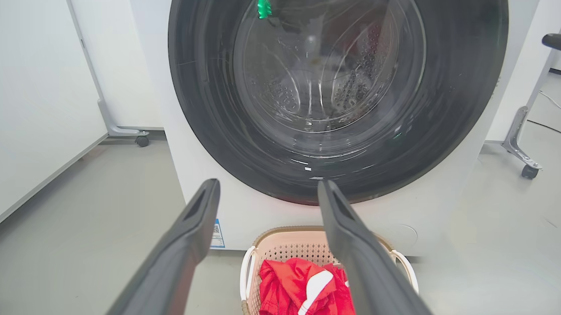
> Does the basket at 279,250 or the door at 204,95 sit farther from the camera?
The basket lies farther out.
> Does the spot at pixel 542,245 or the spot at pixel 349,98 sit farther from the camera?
The spot at pixel 542,245 lies farther out.
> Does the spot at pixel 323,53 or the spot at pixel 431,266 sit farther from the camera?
The spot at pixel 431,266 lies farther out.
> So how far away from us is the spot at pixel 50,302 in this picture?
That's 49.7 cm.
